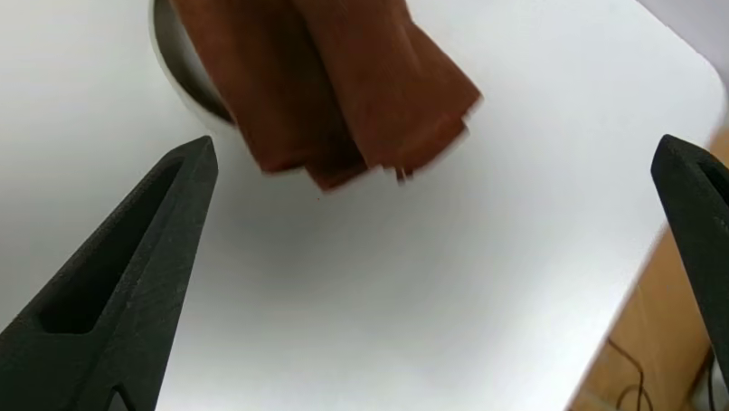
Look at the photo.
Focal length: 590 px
Query: How far does the bowl at pixel (179, 63) sit from the point at (438, 234) in mm? Format: JSON
Result: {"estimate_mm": 169}
Query: From the camera, how far is the bowl at pixel (179, 63) in mm? Format: JSON
Result: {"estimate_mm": 261}
Query: What is the true 3D distance from the point at (444, 291) to the point at (139, 101) in mm? Format: JSON
Result: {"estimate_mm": 196}
Query: which of the point at (223, 204) and the point at (532, 159) does the camera see from farther away
Format: JSON
Result: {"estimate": "point at (532, 159)"}
Query: Which sits in front relative to the camera, the point at (545, 376) or the point at (7, 85)? Format: JSON
Result: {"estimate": "point at (7, 85)"}
Query: How much is the distance from the point at (7, 85) to the point at (532, 159) in mm? Format: JSON
Result: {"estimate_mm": 294}
